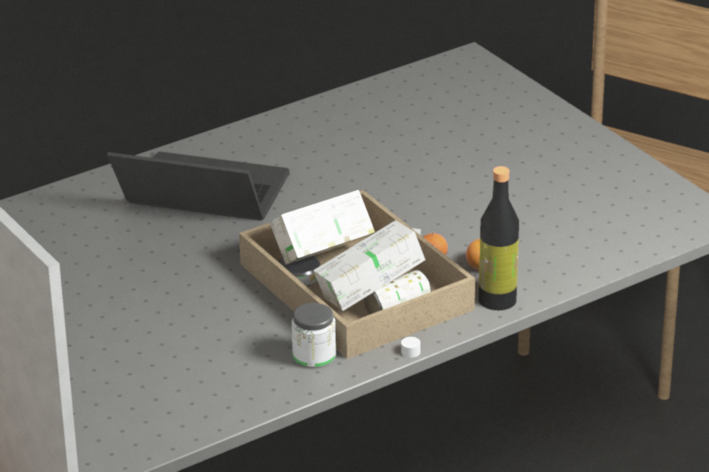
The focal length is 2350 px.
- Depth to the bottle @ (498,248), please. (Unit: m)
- 4.6 metres
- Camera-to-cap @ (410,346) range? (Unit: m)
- 4.5 metres
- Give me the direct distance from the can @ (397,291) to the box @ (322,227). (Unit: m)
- 0.2 metres
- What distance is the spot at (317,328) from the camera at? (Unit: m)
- 4.4 metres
